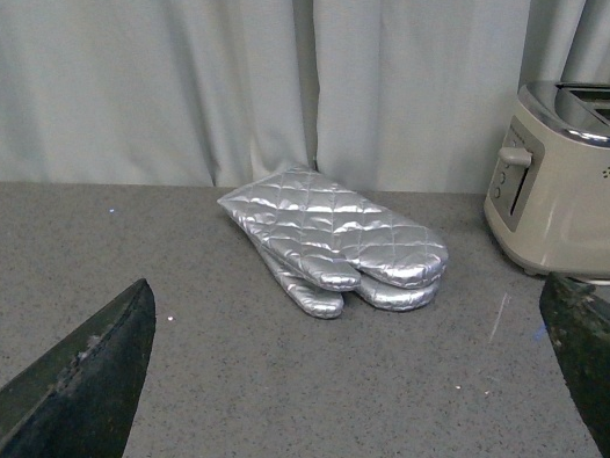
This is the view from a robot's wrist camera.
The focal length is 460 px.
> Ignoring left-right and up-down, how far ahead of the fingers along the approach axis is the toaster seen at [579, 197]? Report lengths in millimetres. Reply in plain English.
Projected onto the approach axis, the distance from the fingertips to the toaster seen at [579, 197] comes to 321 millimeters.
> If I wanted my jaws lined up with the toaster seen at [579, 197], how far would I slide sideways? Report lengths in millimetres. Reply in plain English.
With respect to the gripper tips, the lateral displacement of the toaster seen at [579, 197] is 271 millimeters right.
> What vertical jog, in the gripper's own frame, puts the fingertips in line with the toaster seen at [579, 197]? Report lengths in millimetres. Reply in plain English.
The gripper's vertical error to the toaster seen at [579, 197], expressed in its own frame, is 156 millimeters down.
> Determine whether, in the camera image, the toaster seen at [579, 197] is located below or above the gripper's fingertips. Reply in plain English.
In the camera image, the toaster seen at [579, 197] is above the gripper's fingertips.
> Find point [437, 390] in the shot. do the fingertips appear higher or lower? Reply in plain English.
The fingertips are higher in the shot.
